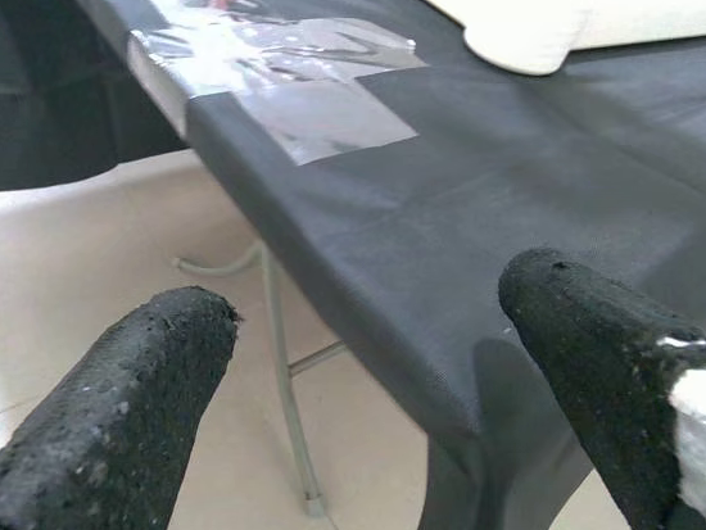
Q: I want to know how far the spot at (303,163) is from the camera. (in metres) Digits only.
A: 0.207
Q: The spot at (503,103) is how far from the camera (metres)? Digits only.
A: 0.275
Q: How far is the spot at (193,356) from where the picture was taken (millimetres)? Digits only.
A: 85
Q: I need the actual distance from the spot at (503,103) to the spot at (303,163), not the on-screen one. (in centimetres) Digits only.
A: 12.9
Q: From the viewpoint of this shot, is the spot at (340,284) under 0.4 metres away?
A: Yes.
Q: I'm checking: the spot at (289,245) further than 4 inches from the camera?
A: Yes.
